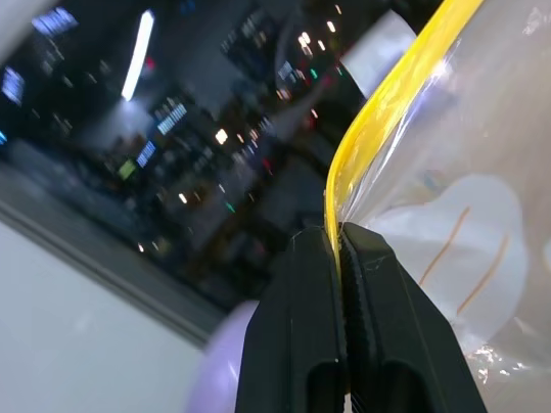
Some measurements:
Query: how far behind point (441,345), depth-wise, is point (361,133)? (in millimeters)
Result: 34
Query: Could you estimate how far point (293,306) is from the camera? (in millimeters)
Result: 68
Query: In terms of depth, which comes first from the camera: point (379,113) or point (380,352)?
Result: point (380,352)
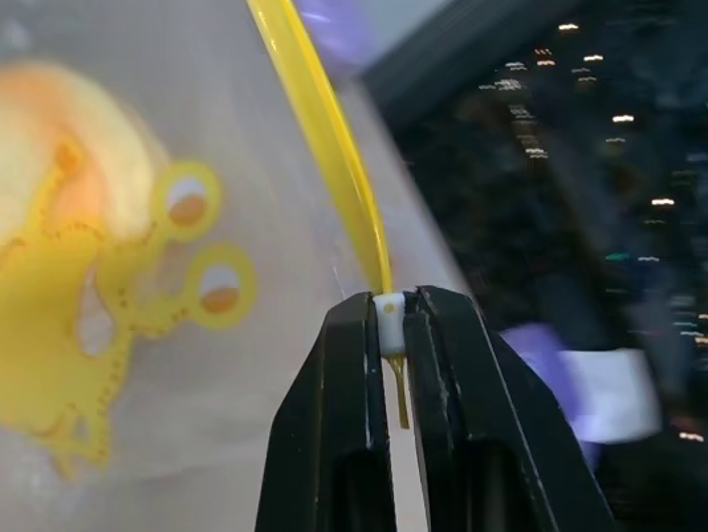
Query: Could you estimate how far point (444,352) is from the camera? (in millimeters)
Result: 75
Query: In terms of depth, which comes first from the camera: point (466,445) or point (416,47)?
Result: point (466,445)
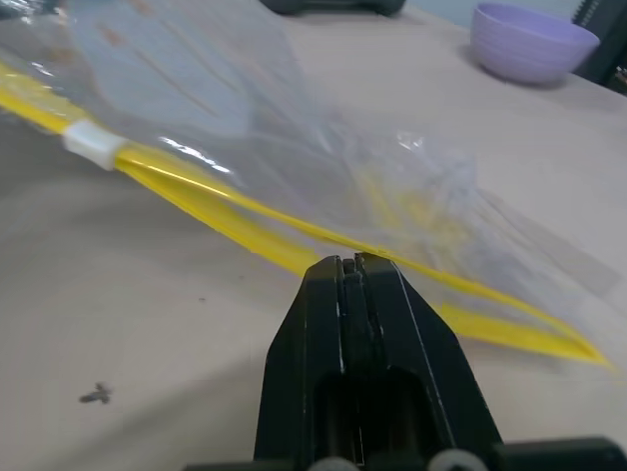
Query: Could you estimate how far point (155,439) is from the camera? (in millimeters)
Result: 113
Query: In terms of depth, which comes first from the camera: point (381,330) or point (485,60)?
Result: point (381,330)
